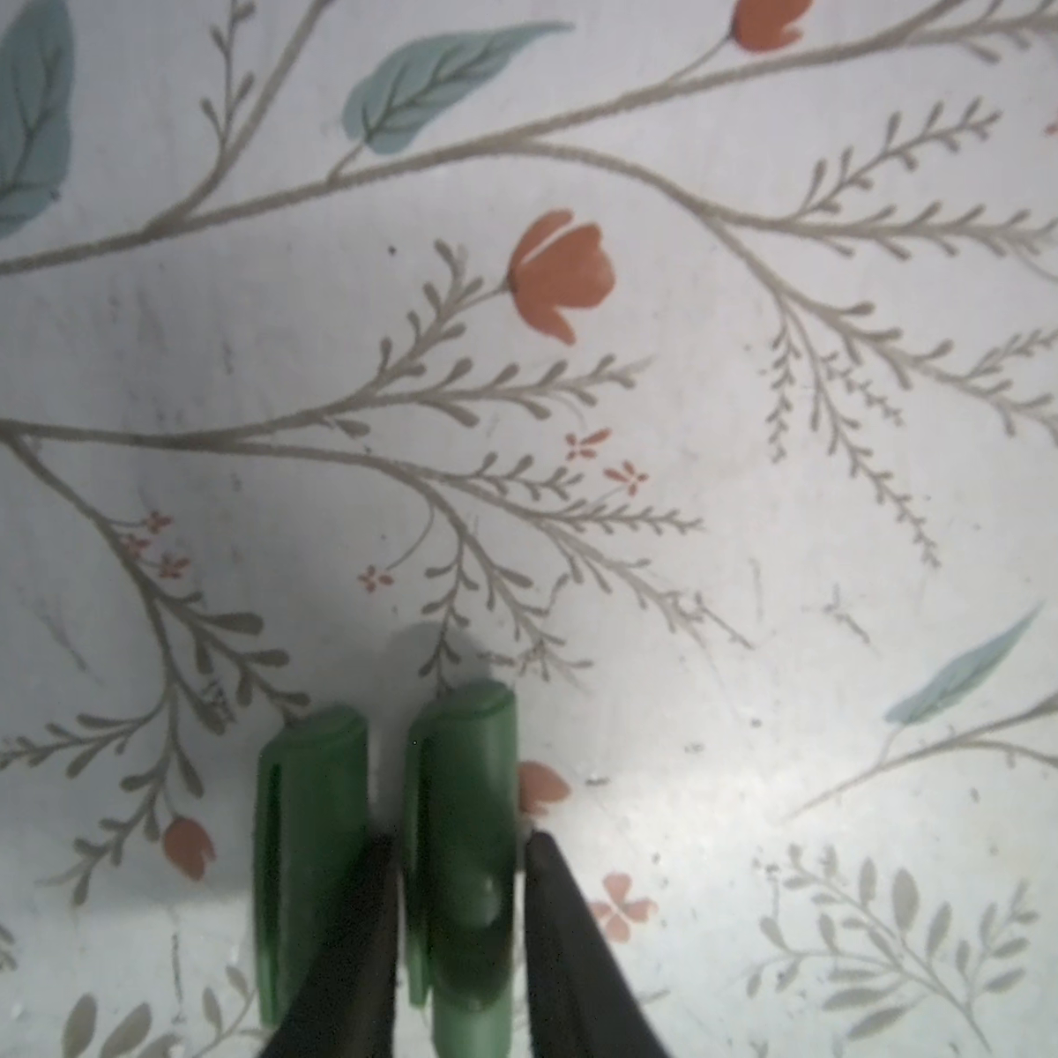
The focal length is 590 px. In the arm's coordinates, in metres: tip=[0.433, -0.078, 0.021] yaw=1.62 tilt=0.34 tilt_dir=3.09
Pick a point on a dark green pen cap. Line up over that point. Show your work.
Dark green pen cap: at (462, 789)
Where the gripper would land: (456, 864)
Error right in the image ≈ 0.001 m
Error up in the image ≈ 0.016 m
Image right, in the arm's axes = (cos(yaw), sin(yaw)) = (cos(1.62), sin(1.62)) = (-0.049, 0.999)
Image up, in the arm's axes = (-sin(yaw), cos(yaw)) = (-0.999, -0.049)
Move = error right · image right + error up · image up = 0.001 · (-0.049, 0.999) + 0.016 · (-0.999, -0.049) = (-0.016, 0.000) m
Goal = tip + move = (0.433, -0.078) + (-0.016, 0.000) = (0.417, -0.078) m
Length of the move = √((-0.016)² + 0.000²) = 0.016 m
Lined up already (within 0.02 m)? 0.016 < 0.02, so yes
